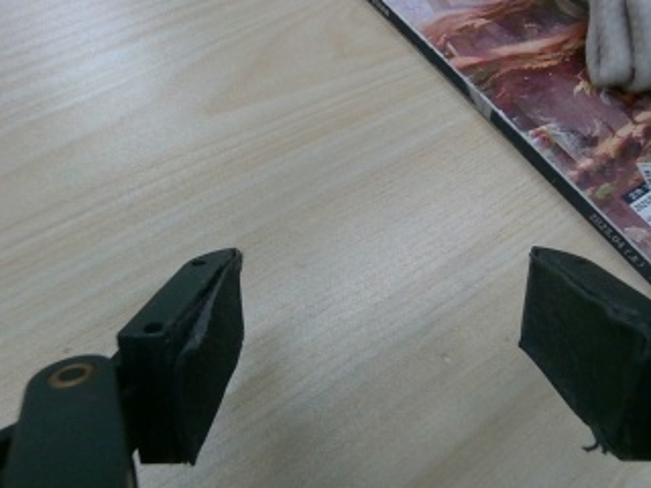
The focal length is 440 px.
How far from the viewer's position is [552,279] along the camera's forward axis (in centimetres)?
8.2

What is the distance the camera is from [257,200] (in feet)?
0.47

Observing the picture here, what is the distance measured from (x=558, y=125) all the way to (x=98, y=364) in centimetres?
15.1

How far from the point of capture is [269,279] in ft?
0.43

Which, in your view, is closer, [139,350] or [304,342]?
[139,350]

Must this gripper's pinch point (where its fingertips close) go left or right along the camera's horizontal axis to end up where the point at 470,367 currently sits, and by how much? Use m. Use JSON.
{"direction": "right", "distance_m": 0.023}

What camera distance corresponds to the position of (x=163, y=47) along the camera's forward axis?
17.8 centimetres

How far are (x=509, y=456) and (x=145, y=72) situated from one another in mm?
177

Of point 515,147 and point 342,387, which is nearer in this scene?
point 342,387

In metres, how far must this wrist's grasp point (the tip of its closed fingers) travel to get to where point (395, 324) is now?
0.02

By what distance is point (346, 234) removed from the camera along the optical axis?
13.7 centimetres

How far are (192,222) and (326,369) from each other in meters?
0.06

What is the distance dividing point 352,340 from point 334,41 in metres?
0.12

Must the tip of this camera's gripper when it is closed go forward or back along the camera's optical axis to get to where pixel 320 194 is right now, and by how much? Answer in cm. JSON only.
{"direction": "forward", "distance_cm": 3.1}

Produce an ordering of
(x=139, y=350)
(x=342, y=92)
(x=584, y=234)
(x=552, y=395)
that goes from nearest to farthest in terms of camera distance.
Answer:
1. (x=139, y=350)
2. (x=552, y=395)
3. (x=584, y=234)
4. (x=342, y=92)

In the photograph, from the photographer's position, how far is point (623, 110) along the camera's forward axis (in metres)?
0.15

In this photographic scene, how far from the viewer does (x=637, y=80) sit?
0.15m

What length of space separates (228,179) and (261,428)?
0.255ft

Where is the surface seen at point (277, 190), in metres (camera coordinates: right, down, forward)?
(-0.015, -0.018, 0.145)

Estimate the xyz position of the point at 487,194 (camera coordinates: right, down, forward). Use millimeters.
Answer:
(53, -16, 143)

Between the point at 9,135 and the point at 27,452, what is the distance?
0.470 feet

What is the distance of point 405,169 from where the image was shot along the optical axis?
0.486 feet

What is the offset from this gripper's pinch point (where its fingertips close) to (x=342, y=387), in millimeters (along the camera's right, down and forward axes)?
(-11, 30, 3)

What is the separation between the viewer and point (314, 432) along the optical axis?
11.0 cm

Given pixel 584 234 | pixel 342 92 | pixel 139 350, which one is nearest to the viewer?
pixel 139 350

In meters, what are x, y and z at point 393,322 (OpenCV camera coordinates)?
(0.019, 0.022, 0.123)

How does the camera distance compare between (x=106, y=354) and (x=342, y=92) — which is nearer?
(x=106, y=354)
